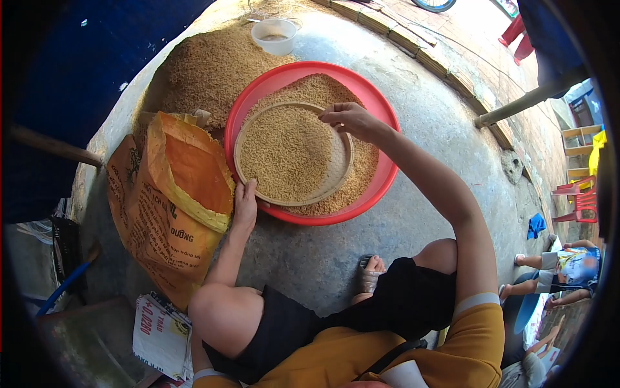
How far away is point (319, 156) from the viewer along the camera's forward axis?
440 millimetres

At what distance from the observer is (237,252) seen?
1.190ft

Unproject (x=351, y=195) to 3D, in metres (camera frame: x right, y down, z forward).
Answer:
(0.116, 0.007, 0.522)

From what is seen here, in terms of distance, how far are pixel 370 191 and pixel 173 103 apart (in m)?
0.680

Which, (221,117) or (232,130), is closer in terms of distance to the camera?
(232,130)

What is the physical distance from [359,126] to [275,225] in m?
0.380

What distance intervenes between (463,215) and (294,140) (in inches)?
14.96

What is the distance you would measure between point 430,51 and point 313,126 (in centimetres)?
78.3

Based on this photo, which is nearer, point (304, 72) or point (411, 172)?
point (411, 172)

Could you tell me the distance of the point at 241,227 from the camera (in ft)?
1.190

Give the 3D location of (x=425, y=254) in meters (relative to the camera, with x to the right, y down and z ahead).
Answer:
(0.186, 0.097, 0.264)

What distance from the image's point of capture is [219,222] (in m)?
0.371

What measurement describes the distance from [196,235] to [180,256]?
87mm

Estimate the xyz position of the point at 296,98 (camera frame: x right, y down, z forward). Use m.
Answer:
(-0.033, -0.267, 0.519)

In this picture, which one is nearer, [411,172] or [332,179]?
[411,172]

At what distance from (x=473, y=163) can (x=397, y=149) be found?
67.0cm

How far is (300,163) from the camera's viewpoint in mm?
431

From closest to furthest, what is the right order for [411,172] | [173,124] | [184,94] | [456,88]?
1. [411,172]
2. [173,124]
3. [184,94]
4. [456,88]

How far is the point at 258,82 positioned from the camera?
1.552ft

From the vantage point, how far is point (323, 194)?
41.6cm

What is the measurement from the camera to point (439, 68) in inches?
25.18

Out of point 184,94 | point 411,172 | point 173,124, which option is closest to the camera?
point 411,172

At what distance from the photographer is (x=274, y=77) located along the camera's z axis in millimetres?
515
